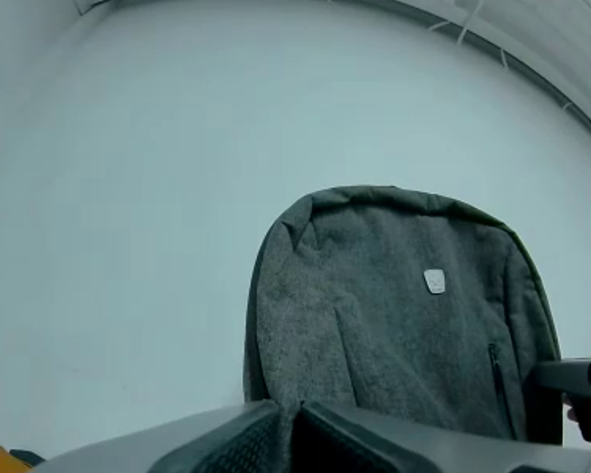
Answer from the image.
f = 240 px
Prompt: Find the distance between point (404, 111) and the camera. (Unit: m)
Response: 0.783 metres

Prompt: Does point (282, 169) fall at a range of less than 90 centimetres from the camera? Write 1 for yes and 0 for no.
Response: 1

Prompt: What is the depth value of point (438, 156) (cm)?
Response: 72.8 centimetres

